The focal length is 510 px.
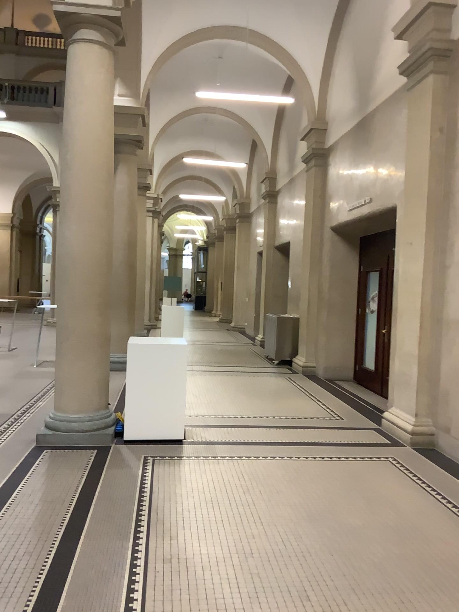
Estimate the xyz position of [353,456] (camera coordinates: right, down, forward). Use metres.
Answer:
(1.20, 1.51, 4.88)

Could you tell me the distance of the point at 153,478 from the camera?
13.4 ft

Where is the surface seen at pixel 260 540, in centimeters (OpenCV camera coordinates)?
(20, 151, 320)

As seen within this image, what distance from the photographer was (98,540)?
3.11 m

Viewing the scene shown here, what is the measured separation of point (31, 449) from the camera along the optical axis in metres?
4.61

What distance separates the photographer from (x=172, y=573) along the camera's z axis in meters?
2.80

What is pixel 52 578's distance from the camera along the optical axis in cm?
270

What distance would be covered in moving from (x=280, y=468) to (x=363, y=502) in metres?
0.84

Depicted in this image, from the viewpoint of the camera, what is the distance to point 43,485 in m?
3.88

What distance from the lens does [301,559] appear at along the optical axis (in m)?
3.00

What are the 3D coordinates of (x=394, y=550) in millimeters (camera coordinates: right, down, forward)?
(1029, 1554, 3160)

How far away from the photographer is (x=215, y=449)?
4.84 m

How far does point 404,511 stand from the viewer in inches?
147

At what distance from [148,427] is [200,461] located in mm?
634
